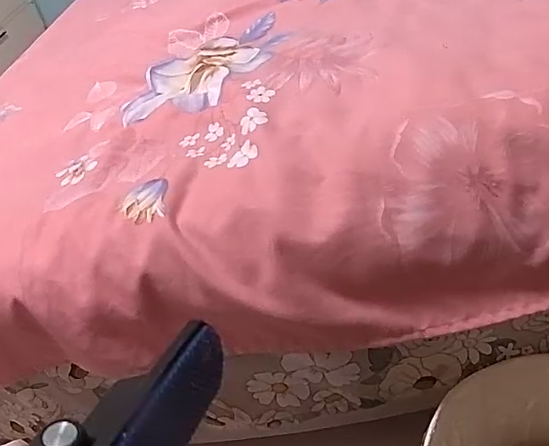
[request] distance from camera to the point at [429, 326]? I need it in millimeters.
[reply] 413 millimeters
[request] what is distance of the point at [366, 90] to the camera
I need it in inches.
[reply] 17.6 inches
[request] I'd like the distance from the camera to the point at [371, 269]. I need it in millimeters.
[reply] 394 millimeters
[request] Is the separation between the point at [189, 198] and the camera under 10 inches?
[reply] nope
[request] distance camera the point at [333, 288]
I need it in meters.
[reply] 0.407 meters
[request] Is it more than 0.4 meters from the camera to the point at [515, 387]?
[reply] yep
